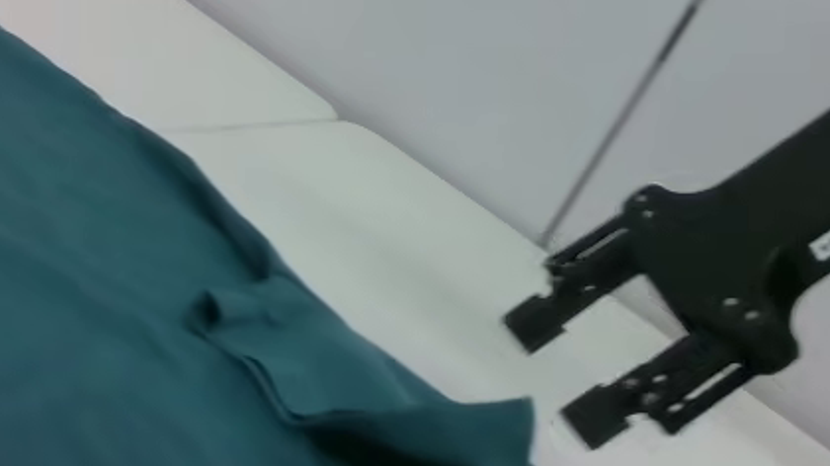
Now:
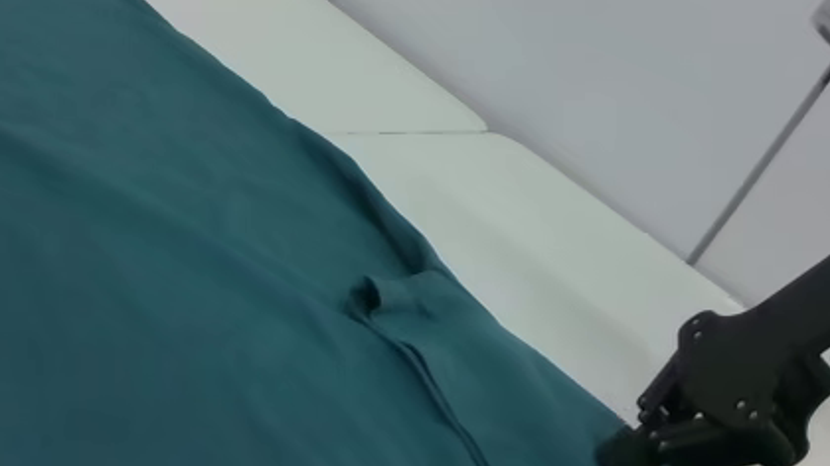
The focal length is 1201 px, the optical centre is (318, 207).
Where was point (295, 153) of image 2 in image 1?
[132, 155]
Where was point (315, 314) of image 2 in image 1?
[153, 333]
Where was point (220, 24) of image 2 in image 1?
[50, 18]
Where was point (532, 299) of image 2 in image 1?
[383, 295]
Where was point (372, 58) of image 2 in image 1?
[215, 47]
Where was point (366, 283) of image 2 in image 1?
[206, 296]
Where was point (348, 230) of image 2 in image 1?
[190, 236]
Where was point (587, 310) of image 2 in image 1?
[439, 303]
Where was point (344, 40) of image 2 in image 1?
[185, 29]
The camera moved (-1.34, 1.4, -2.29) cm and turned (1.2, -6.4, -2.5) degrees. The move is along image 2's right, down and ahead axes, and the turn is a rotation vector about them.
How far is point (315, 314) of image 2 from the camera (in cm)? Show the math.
Same point in image 1: (153, 333)
Lens distortion: small
With the camera's turn undone = (153, 333) rotated by (-1.2, 6.4, 2.5) degrees = (282, 353)
Parallax in y = 353 - 314 = 39 px
Pixels from centre = 353 - 207 = 146 px
Depth = (focal length * move down - pixels from centre * move ahead) / parallax = (1201 * 1.4 - 146 * (-2.29)) / 39 = (1681.4 - (-334.34)) / 39 = 2015.74 / 39 = 51.7 cm
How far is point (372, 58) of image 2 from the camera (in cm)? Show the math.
Same point in image 1: (215, 47)
Lens distortion: small
With the camera's turn undone = (215, 47) rotated by (-1.2, 6.4, 2.5) degrees = (356, 72)
Parallax in x = 356 - 372 = -16 px
Pixels from centre = 356 - 318 = 38 px
Depth = (focal length * move right - pixels from centre * move ahead) / parallax = (1201 * (-1.34) - 38 * (-2.29)) / (-16) = (-1609.34 - (-87.02)) / (-16) = -1522.32 / (-16) = 95.1 cm
